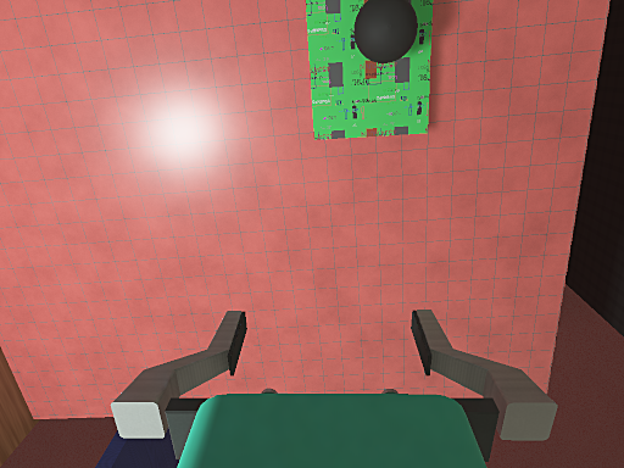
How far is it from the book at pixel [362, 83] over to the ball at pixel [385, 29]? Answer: 8.5 cm
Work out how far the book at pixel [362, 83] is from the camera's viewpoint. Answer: 47.9 cm
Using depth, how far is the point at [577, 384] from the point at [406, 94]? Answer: 187.7 cm
